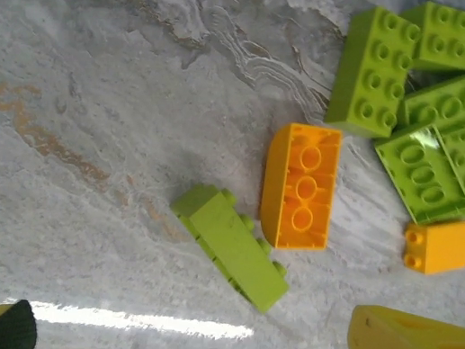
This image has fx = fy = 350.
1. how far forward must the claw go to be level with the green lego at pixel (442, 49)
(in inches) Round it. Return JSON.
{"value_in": 6}
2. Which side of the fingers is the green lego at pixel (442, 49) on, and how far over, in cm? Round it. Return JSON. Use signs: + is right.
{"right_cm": 14}
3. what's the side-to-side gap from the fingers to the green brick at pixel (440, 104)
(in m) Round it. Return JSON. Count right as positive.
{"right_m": 0.15}
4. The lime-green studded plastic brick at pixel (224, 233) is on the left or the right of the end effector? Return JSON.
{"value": "right"}
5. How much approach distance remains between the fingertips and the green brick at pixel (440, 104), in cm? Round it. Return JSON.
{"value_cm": 15}
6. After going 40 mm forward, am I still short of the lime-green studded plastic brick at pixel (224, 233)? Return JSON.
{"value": true}
